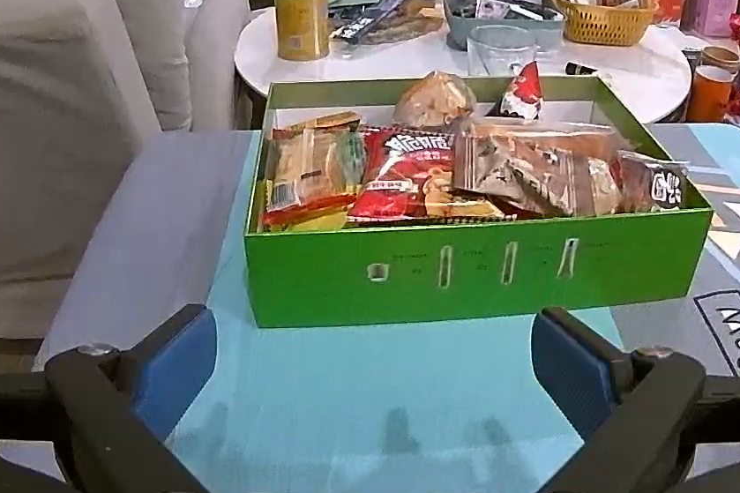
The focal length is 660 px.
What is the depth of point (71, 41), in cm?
49.5
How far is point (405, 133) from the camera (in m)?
0.436
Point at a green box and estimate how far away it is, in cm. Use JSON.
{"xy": [474, 265], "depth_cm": 36.7}
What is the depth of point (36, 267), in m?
0.843
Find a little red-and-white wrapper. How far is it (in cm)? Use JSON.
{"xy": [525, 93], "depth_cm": 52.2}
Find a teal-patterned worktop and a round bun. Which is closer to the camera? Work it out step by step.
Teal-patterned worktop: pixel (370, 401), depth ≈ 33.5 cm
Round bun: pixel (441, 102), depth ≈ 45.7 cm
Depths: 33.5 < 45.7
Closer to the camera: teal-patterned worktop
